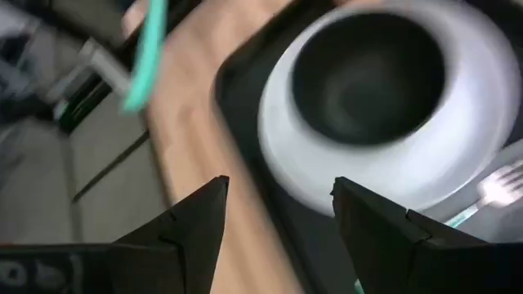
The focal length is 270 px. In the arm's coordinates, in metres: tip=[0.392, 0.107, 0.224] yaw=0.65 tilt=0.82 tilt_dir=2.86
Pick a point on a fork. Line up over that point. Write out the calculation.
Fork: at (498, 187)
Going straight down, the gripper lands at: (378, 209)
Gap right in the image ≈ 0.105 m
Gap up in the image ≈ 0.017 m
Image right, in the arm's axes = (cos(yaw), sin(yaw)) = (cos(0.65), sin(0.65)) = (0.796, 0.605)
Image up, in the arm's axes = (-sin(yaw), cos(yaw)) = (-0.605, 0.796)
Move = gap right × image right + gap up × image up = 0.105 × (0.796, 0.605) + 0.017 × (-0.605, 0.796) = (0.073, 0.077) m
Goal = tip + move = (0.392, 0.107) + (0.073, 0.077) = (0.465, 0.184) m
Distance to move = √(0.073² + 0.077²) = 0.106 m
Lined up already (within 0.02 m)? 0.106 ≥ 0.02, so no
